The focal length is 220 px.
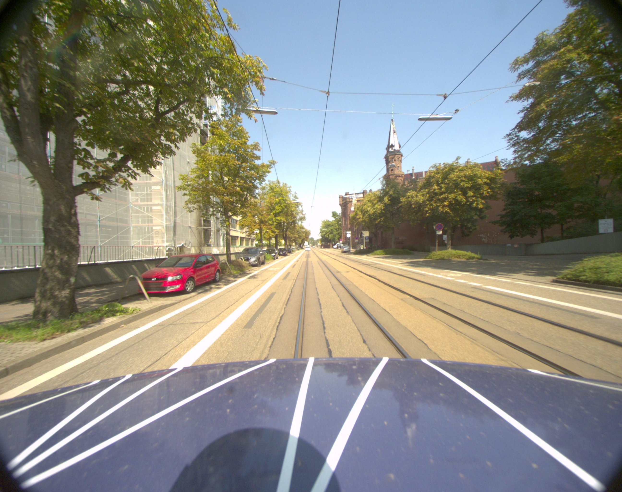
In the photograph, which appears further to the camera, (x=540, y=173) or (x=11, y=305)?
(x=540, y=173)

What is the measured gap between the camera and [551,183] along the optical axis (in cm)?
2232

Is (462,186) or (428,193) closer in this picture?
(462,186)

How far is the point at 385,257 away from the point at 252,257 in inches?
605

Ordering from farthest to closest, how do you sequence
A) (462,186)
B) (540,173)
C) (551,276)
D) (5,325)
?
(540,173) > (462,186) > (551,276) > (5,325)

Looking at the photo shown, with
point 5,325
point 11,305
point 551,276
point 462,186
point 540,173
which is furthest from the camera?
point 540,173

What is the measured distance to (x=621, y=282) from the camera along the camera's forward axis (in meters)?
6.01

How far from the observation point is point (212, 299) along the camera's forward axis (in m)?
7.58

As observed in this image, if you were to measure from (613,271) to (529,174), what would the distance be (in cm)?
2565

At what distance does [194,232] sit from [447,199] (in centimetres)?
2601

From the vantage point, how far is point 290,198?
35377 mm

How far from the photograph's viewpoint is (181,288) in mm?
7648

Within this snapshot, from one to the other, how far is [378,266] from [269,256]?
43.2ft

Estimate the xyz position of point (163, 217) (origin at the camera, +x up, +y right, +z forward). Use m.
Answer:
(3.15, -14.98, 21.98)

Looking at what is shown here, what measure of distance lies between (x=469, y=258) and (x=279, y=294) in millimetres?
16868

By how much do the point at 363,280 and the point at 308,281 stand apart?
99.2 inches

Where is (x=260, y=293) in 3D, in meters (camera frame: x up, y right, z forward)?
(-1.64, -1.88, 7.90)

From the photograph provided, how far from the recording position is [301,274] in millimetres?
12704

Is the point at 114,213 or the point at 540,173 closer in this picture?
the point at 114,213

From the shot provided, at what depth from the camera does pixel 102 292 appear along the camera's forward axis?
8741 mm

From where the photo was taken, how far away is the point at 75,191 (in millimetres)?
4940

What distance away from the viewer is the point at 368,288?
8.10m

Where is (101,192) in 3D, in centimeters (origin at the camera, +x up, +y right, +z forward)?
(136, -511, 529)
